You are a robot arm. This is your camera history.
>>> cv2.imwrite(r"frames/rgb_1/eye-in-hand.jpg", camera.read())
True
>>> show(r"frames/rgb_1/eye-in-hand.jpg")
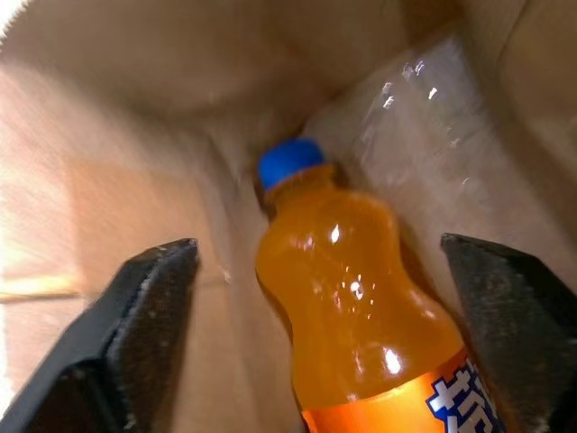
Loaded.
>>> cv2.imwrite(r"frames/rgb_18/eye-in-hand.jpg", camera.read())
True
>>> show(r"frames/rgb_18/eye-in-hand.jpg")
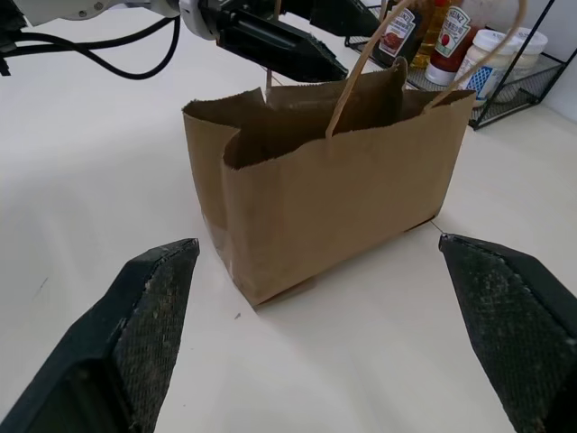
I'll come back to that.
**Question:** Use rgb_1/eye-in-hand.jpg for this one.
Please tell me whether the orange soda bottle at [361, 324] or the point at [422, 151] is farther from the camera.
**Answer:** I'd go with the point at [422, 151].

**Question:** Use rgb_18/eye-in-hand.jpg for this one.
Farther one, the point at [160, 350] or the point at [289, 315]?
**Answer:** It would be the point at [289, 315].

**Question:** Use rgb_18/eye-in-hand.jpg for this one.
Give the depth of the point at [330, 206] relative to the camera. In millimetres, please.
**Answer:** The camera is 260mm from the point at [330, 206].

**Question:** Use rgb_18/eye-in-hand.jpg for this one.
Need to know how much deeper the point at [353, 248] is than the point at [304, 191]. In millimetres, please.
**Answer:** Around 72mm, I think.

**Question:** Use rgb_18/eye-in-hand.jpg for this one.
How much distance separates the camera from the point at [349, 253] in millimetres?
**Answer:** Around 310mm.

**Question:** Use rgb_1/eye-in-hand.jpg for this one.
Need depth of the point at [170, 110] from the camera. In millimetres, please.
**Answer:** About 116mm.

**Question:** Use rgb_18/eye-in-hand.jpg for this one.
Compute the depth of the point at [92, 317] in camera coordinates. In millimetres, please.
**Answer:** Somewhere near 62mm.

